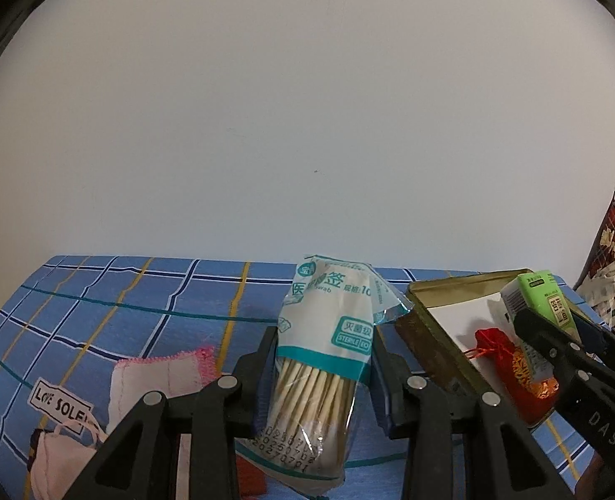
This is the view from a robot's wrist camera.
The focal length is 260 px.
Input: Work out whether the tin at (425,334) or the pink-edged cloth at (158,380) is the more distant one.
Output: The tin
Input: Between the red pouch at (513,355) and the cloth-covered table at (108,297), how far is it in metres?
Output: Approximately 0.480 m
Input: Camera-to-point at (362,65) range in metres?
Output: Approximately 0.255 m
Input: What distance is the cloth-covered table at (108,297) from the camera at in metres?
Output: Approximately 0.276 m
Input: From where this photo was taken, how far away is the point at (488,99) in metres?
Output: Approximately 0.257 m
